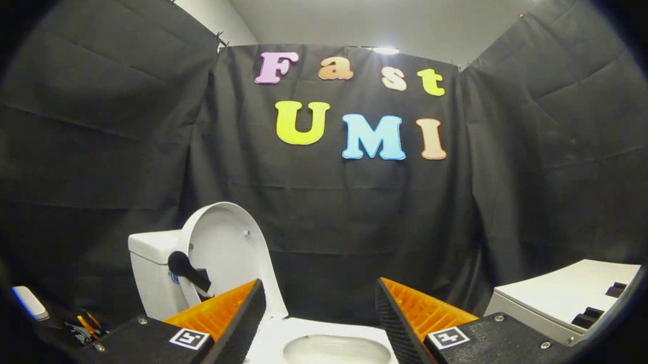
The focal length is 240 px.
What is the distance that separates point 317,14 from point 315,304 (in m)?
3.15

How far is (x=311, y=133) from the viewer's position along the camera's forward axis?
53.56 inches

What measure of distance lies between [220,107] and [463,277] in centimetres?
185.4

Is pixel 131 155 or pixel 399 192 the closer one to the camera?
pixel 131 155

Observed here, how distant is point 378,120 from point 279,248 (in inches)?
40.86

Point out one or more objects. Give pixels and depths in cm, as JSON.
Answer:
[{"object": "white tank", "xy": [151, 268], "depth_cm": 34.5}]

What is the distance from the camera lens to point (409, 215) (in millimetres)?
1231

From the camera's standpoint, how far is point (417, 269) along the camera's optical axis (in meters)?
1.16

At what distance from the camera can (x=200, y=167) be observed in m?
1.22

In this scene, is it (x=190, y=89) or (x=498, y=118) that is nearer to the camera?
(x=498, y=118)

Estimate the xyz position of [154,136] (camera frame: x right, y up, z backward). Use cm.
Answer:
(-91.4, 28.2, -101.3)

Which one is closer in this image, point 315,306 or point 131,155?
point 131,155

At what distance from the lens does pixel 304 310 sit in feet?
3.60

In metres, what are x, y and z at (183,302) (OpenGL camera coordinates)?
(-0.284, -0.277, -0.351)

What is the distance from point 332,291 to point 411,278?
0.45 metres

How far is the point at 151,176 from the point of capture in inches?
39.32

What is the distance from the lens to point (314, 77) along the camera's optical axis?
1484 mm

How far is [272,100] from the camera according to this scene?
4.607 feet
